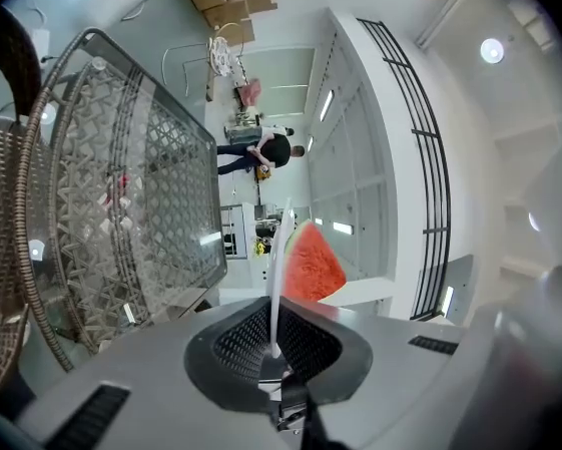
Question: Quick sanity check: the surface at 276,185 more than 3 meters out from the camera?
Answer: yep

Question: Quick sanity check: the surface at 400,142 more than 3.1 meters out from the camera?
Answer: nope

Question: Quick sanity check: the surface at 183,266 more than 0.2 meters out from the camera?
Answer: yep

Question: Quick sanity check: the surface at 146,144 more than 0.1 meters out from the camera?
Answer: yep

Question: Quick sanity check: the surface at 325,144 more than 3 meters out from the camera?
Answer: yep

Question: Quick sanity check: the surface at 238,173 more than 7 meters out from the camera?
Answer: nope

